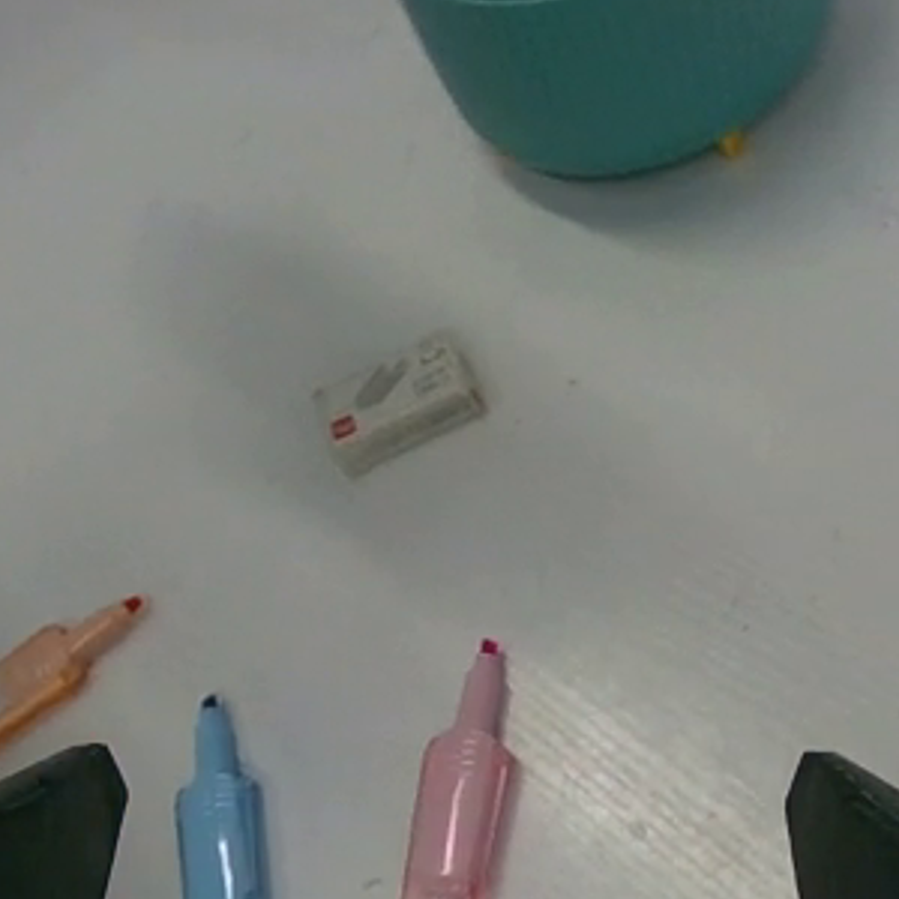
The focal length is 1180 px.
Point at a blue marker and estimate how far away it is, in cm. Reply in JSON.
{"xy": [217, 813], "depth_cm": 37.2}
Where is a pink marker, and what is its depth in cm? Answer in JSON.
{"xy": [462, 768], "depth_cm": 35.0}
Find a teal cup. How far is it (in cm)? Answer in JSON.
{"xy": [603, 43], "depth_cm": 35.2}
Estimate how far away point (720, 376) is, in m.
0.383
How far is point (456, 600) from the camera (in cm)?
38.5
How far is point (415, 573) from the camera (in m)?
0.394
